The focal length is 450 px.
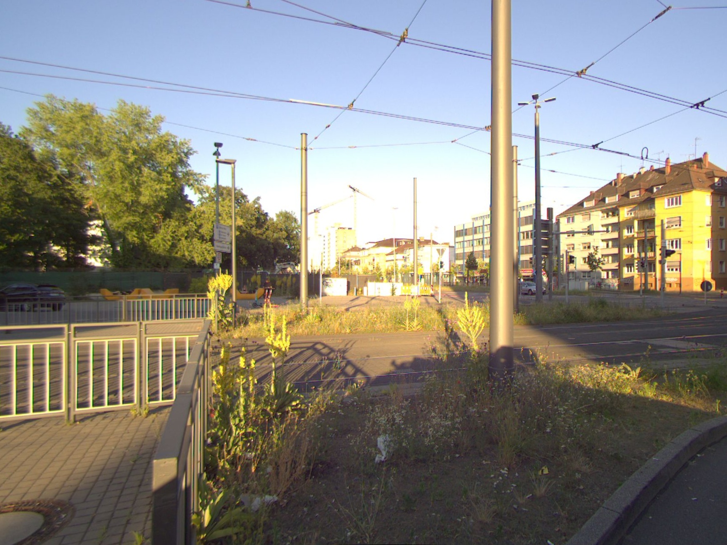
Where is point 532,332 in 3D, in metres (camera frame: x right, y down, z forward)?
(4.58, 1.55, 11.80)

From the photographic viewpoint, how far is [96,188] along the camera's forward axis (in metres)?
49.5

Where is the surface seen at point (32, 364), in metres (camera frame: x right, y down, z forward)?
(-5.44, 1.48, 7.79)

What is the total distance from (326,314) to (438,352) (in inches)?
291

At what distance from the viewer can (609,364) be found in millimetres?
7075

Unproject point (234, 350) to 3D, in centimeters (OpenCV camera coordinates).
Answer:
(-261, 153, 928)

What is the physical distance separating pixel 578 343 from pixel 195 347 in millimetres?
8049

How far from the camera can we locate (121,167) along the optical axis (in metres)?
50.5

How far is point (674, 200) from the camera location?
66.5m

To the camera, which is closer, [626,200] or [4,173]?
[4,173]

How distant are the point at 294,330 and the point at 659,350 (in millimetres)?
8501

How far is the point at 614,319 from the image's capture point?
15035 mm

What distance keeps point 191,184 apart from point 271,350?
184ft

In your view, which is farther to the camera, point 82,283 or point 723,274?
point 723,274

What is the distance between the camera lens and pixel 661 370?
6.65 m

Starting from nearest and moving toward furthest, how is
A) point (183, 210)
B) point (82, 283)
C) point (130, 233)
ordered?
point (82, 283) < point (130, 233) < point (183, 210)

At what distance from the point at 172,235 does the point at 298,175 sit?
47527mm

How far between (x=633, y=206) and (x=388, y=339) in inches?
3226

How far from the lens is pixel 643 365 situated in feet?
21.8

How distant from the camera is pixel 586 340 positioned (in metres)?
9.99

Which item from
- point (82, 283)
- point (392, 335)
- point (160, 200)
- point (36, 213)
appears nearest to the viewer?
point (392, 335)

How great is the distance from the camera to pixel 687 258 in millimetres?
64317

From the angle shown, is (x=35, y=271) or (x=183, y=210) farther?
(x=183, y=210)
